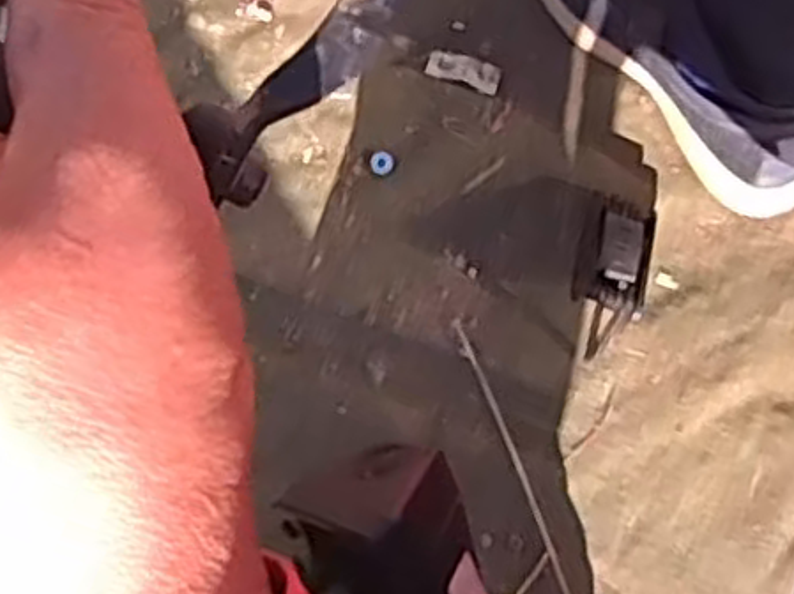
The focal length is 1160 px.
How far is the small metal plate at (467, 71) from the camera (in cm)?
82.0
